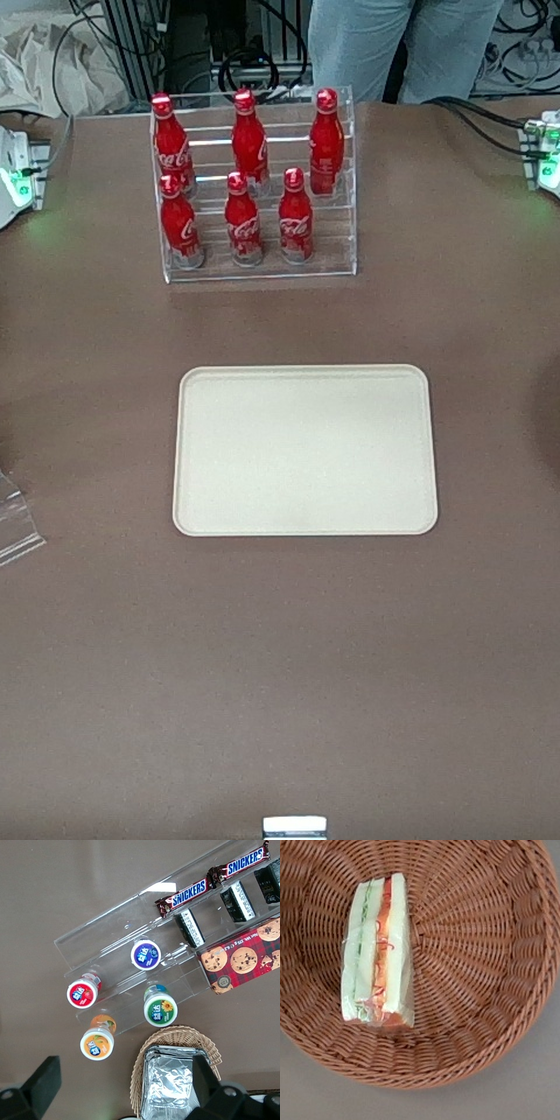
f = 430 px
Tell me how far into the scene the sandwich near x=379, y=954 sits, measured from the camera. Give it in mm. Digits only.
=> 353
700 mm — is the point at x=427, y=873 closer than that to the camera? Answer yes or no.
=> yes
distance camera the point at x=290, y=931
Give it in mm. Digits only.
=> 436
